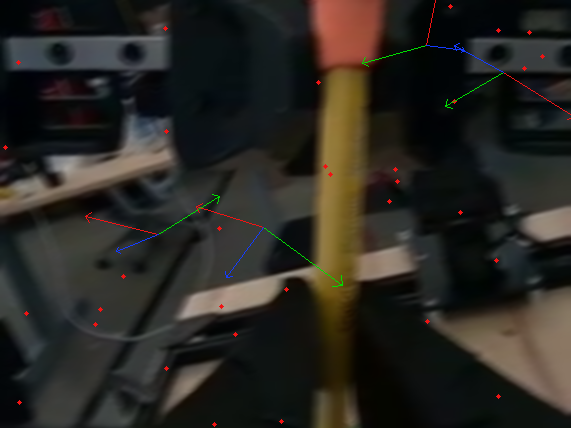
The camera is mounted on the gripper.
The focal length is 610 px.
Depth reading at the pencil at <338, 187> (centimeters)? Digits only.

9

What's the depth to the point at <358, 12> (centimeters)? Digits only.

9

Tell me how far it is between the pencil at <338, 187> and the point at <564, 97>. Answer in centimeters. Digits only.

12

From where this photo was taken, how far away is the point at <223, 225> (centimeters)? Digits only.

351

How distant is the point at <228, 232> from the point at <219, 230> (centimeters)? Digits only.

10

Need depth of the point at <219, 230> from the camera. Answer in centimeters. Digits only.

347

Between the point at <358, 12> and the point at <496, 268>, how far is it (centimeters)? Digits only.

62

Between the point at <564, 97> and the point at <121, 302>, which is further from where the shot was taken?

point at <121, 302>

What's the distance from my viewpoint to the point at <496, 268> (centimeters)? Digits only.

66

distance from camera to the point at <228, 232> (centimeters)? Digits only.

339

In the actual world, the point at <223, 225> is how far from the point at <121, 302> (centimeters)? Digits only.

75

